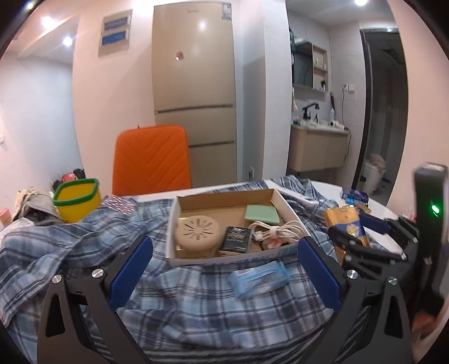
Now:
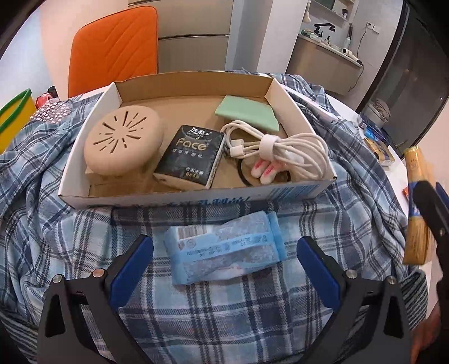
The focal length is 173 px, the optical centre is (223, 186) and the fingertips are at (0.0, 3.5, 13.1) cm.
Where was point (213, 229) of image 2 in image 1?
[254, 268]
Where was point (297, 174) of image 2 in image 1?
[290, 242]
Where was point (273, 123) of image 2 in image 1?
[275, 218]
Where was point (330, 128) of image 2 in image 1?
[313, 211]
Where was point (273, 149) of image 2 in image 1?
[276, 233]
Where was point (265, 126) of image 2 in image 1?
[271, 221]
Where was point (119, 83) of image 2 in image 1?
[180, 197]
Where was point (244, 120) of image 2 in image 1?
[260, 220]
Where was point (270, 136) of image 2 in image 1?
[274, 226]
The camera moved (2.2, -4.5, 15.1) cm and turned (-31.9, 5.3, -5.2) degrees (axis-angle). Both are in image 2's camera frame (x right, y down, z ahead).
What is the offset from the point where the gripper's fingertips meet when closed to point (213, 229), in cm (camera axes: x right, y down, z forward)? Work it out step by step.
In image 1: (254, 268)
Lens distortion: too large to triangulate
Depth by eye ≈ 10.7 cm
Right of the camera = (x − centre x) × depth ÷ focal length = (213 − 223) × 10.7 ÷ 173 = -0.6 cm
Down from the camera = (y − centre y) × depth ÷ focal length = (229 − 186) × 10.7 ÷ 173 = 2.7 cm
Offset = (right, down, depth) − fingertips = (-0.6, 2.7, 10.7) − (0.0, 3.5, 13.1) = (-0.6, -0.8, -2.4) cm
Between the fingers? maybe
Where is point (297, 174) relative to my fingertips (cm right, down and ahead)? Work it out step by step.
In image 1: (290, 242)
Lens distortion: too large to triangulate
Depth by eye ≈ 14.5 cm
Right of the camera ≈ 6.6 cm
Down from the camera ≈ -1.1 cm
Offset = (right, down, depth) − fingertips = (6.6, -1.1, 14.5) − (0.0, 3.5, 13.1) = (6.6, -4.6, 1.4) cm
Between the fingers? no
